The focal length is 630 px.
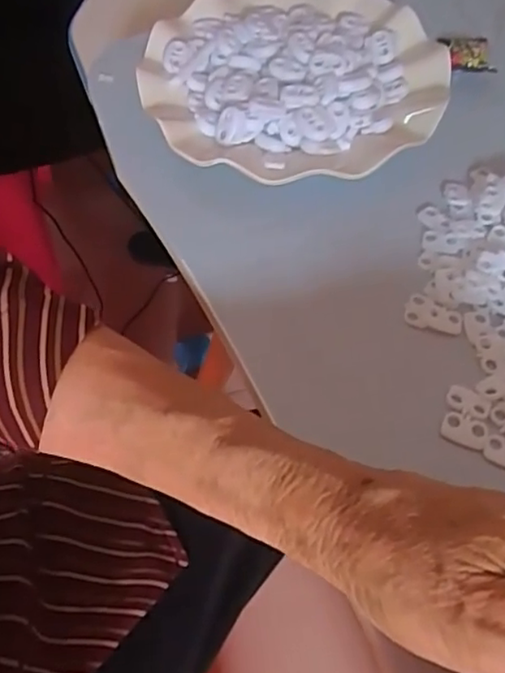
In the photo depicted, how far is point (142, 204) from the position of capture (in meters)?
0.353

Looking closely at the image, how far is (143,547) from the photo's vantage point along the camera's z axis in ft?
1.402

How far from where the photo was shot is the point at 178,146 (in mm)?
337

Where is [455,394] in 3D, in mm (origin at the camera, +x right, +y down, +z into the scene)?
(87, 24, 279)

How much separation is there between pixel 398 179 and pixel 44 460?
30.3cm

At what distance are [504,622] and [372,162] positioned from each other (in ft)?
0.761

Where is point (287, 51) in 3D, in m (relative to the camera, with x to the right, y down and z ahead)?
(0.020, -0.168, 0.359)

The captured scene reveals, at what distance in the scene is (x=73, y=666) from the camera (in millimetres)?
369

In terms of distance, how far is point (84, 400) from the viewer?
253 mm

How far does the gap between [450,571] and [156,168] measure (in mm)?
256

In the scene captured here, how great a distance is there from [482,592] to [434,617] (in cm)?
1.5

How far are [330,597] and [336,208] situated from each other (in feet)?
2.082

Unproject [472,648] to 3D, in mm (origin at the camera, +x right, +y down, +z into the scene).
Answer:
(56, 80, 173)

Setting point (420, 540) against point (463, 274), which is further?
point (463, 274)

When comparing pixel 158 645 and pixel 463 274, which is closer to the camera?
pixel 463 274

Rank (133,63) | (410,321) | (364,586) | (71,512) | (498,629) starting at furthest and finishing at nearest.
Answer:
(71,512) > (133,63) > (410,321) > (364,586) > (498,629)

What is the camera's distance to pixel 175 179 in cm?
33.9

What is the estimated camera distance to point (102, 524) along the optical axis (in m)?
0.427

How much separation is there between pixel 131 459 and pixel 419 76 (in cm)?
27.2

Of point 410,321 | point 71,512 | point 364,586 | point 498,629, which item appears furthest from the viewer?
point 71,512

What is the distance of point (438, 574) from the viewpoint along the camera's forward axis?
0.591ft

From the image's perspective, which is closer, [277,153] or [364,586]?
[364,586]

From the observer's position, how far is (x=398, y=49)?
0.376m
